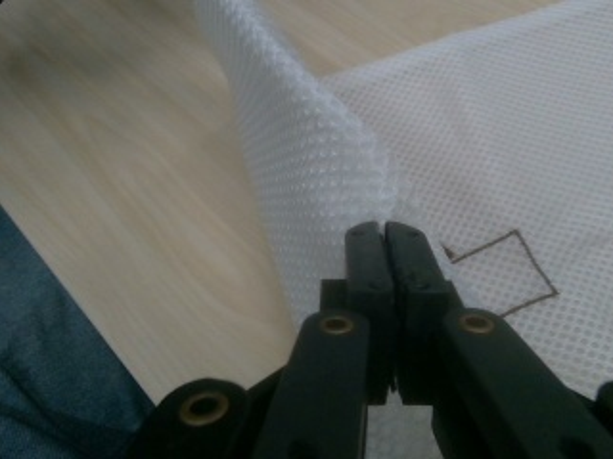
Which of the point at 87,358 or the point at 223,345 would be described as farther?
the point at 87,358

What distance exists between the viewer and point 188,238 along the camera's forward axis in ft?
0.71

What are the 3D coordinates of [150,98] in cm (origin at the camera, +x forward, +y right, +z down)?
(25.8, -9.3, -7.9)

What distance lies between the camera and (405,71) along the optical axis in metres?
0.23

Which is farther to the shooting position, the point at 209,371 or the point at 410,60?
the point at 410,60

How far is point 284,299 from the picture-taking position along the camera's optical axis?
0.640 feet

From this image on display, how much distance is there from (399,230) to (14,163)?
248mm

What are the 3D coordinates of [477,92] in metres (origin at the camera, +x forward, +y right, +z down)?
(0.221, 0.094, -0.075)

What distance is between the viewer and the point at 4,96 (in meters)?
0.28

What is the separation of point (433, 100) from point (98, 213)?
0.19 meters

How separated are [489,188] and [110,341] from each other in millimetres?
197

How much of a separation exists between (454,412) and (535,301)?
13.4cm

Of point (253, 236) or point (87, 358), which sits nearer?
point (253, 236)

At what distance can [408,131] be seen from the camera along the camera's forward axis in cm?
22.0

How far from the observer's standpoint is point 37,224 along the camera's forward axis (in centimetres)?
23.6

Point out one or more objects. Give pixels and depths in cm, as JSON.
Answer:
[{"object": "cloth", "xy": [608, 144], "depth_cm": 19.4}]

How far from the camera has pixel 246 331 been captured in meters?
0.19

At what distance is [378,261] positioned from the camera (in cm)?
8.8
